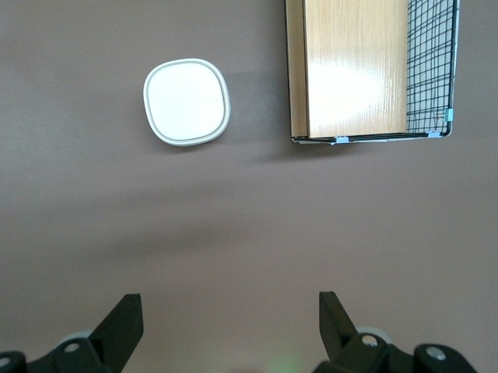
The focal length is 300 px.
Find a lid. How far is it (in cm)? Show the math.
Position in the image: (185, 92)
Endpoints: (180, 59), (194, 144)
Span in the image = sqrt((194 - 180)**2 + (144 - 59)**2) = 86 px
Real span ~ 13.2 cm
Depth = focal length * real span / span in the image = 300 * 13.2 / 86 = 46.0 cm
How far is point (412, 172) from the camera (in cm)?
64.5
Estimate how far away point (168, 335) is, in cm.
67.7
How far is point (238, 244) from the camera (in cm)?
65.1
